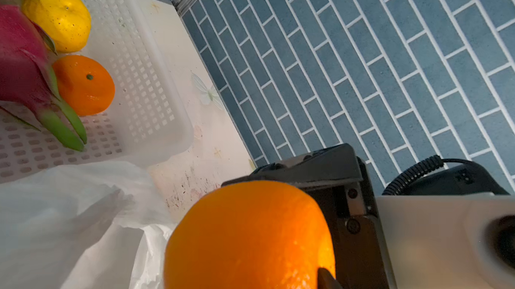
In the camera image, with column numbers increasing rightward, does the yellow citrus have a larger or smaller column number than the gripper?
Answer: Smaller.
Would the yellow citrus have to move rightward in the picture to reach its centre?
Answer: Yes.
